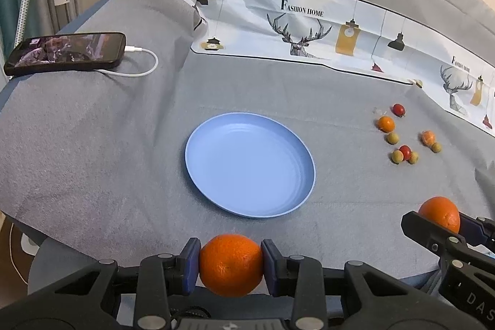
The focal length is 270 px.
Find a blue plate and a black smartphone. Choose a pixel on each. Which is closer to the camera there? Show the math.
Blue plate: pixel (246, 162), depth ≈ 41.6 cm
Black smartphone: pixel (78, 51), depth ≈ 26.4 cm
Depths: 26.4 < 41.6
Answer: black smartphone
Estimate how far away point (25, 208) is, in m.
0.176
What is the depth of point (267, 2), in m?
0.600
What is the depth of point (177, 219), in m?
0.336
